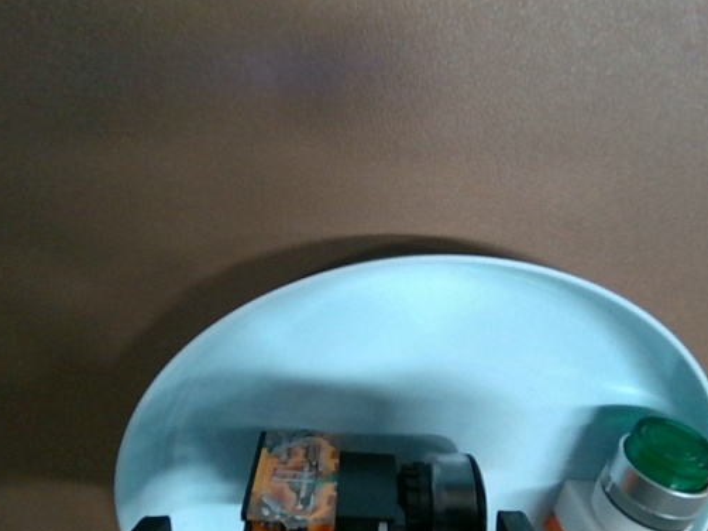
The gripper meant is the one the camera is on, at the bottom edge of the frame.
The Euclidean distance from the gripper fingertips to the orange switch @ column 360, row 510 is 2 cm.
